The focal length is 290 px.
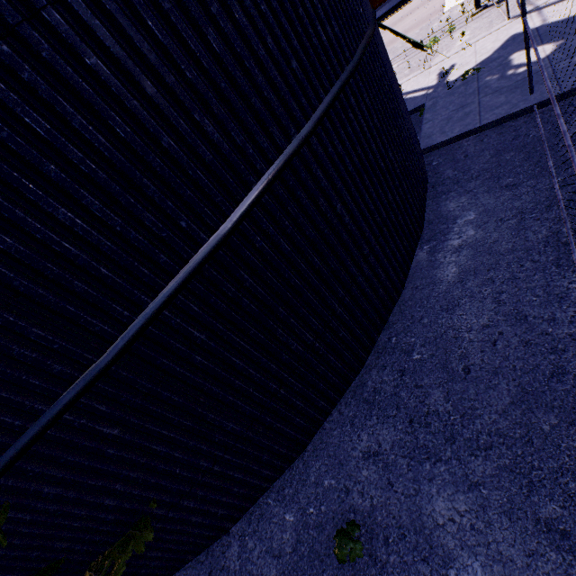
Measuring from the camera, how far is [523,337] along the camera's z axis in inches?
132

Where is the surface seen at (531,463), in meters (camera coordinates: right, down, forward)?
(2.28, 1.65, 2.70)

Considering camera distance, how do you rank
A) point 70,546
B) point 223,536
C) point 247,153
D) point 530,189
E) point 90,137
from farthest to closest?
point 530,189 → point 223,536 → point 70,546 → point 247,153 → point 90,137

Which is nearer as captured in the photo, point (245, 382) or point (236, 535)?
point (245, 382)

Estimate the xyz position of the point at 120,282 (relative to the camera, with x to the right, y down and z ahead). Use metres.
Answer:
(-1.35, -0.05, 2.31)

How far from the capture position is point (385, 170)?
4.34 m

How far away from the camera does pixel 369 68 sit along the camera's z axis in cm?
417

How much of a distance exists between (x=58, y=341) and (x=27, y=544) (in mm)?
2365

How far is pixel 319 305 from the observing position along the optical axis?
357 centimetres

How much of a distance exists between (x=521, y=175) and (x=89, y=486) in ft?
23.7

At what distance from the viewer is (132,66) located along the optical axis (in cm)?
206

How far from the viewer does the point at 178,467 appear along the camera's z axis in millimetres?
3178

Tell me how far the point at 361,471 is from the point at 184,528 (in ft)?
7.64

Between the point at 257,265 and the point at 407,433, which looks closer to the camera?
the point at 257,265

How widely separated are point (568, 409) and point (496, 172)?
4176 millimetres

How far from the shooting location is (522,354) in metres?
3.27

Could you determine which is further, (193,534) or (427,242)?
(427,242)

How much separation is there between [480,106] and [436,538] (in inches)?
315

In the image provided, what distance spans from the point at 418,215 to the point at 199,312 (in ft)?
14.3

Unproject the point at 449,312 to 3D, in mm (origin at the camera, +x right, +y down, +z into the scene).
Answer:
(2283, 350, 4070)

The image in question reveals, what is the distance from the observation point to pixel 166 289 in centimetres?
251

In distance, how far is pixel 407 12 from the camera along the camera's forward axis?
687 inches

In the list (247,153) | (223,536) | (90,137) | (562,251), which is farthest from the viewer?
(223,536)
